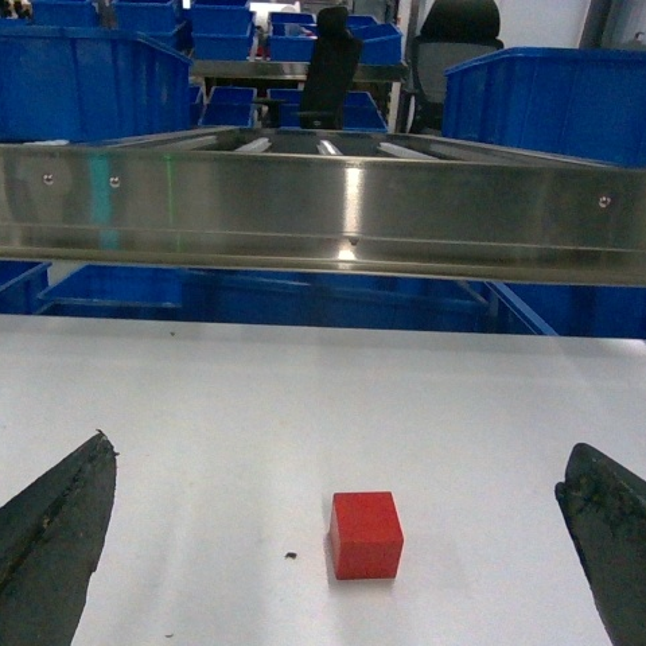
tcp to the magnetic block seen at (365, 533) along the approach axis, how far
Approximately 12.5 cm.
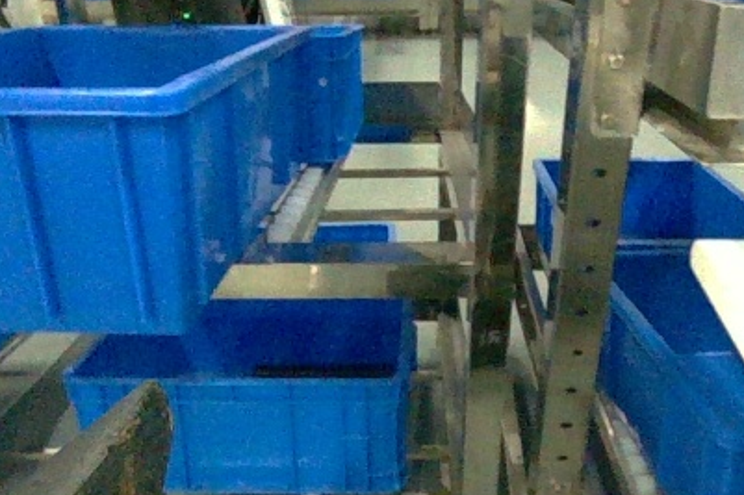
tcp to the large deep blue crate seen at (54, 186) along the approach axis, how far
Approximately 35.2 cm.
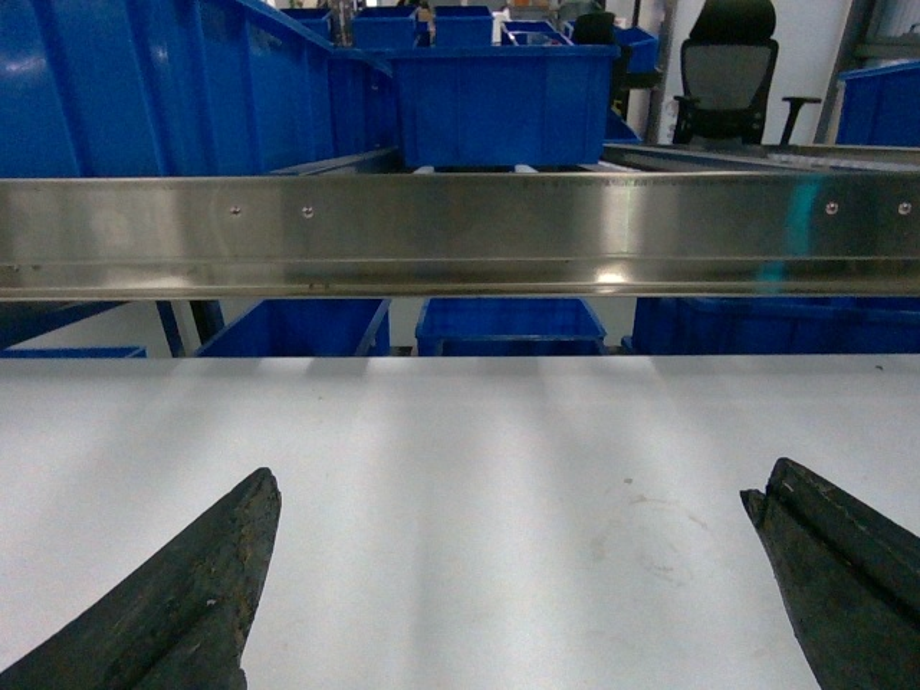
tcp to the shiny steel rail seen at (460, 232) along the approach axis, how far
Approximately 37.7 cm.
